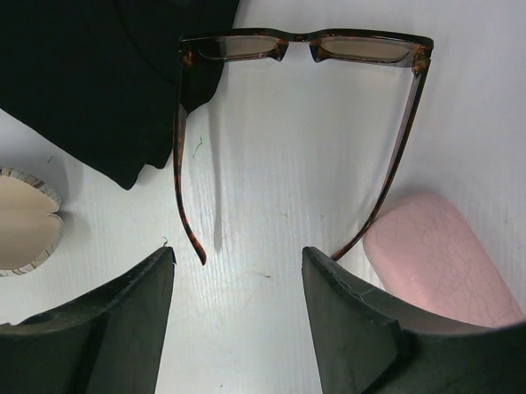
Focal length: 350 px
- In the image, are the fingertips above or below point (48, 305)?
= above
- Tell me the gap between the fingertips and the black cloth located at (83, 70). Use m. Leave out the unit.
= 0.197
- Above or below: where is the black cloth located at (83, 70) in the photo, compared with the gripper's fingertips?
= above
